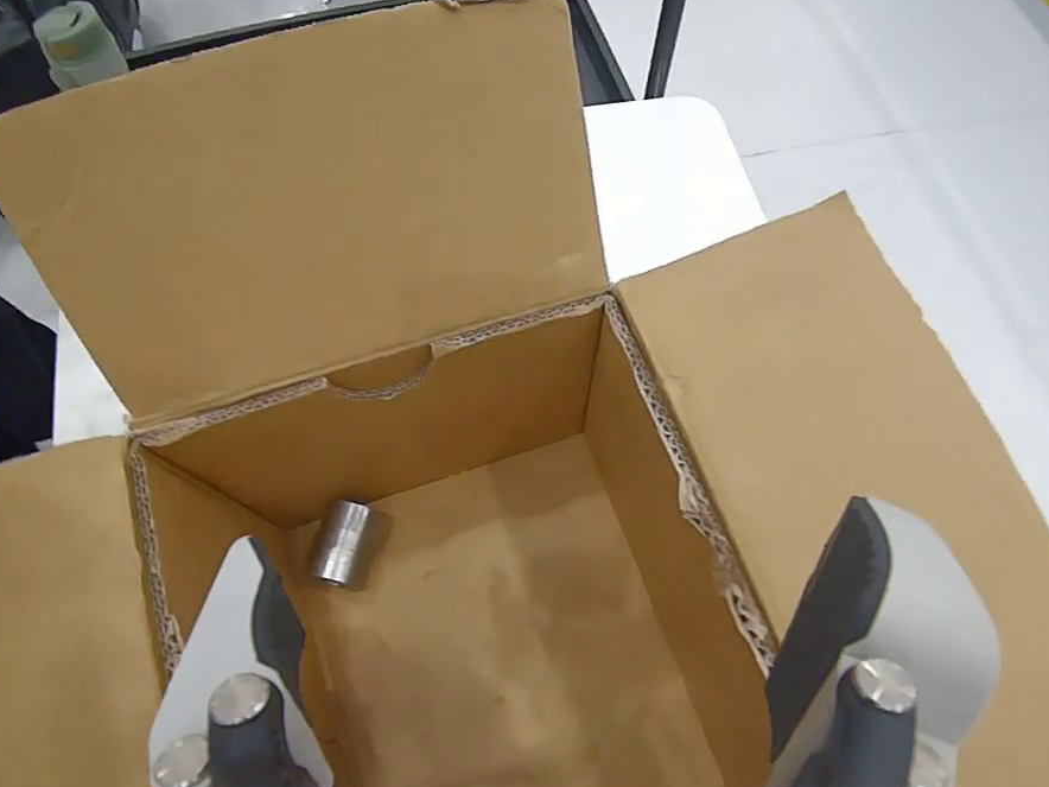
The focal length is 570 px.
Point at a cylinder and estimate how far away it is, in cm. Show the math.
Position in the image: (343, 546)
Opposite edges: (331, 586), (360, 502)
Apparent size = sqrt((360 - 331)**2 + (586 - 502)**2) = 89 px
Real size ~ 5.4 cm
Distance from the camera = focal length * real size / apparent size = 570 * 5.4 / 89 = 34.6 cm
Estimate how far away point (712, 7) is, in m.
1.558
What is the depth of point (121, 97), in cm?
19.1
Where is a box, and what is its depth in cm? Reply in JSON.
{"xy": [280, 189], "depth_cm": 21.7}
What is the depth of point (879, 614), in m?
0.078
